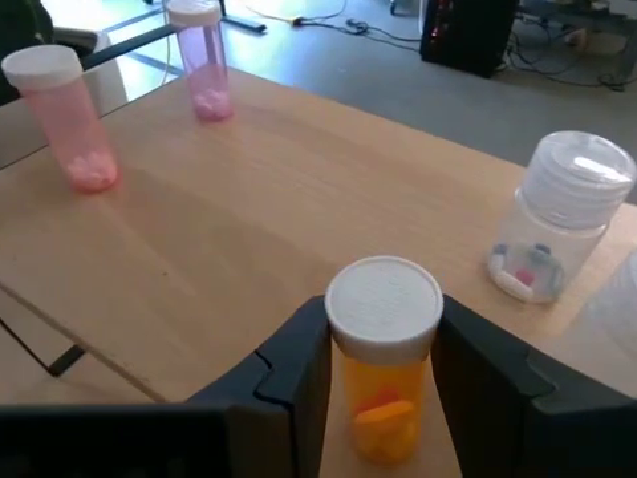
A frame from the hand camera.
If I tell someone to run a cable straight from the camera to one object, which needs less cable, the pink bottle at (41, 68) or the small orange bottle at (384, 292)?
The small orange bottle.
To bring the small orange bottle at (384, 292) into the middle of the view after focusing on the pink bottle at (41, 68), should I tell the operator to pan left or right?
Right.
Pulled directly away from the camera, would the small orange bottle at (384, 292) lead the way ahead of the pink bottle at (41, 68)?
No.
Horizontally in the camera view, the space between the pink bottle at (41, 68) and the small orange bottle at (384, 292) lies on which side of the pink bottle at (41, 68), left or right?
Right.
